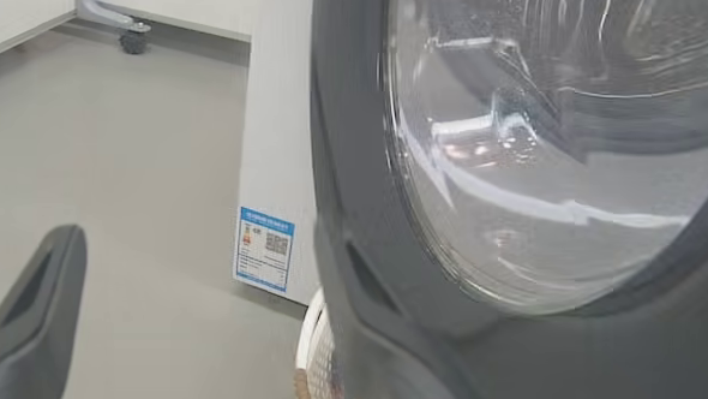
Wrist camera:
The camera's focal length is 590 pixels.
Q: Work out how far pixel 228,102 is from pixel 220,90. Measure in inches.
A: 2.0 in
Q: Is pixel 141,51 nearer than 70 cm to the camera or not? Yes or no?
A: no
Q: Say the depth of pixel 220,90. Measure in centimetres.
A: 119.7 cm
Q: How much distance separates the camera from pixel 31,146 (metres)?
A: 0.902 m
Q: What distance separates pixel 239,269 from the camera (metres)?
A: 0.720 m
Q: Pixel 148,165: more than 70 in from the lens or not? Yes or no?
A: no
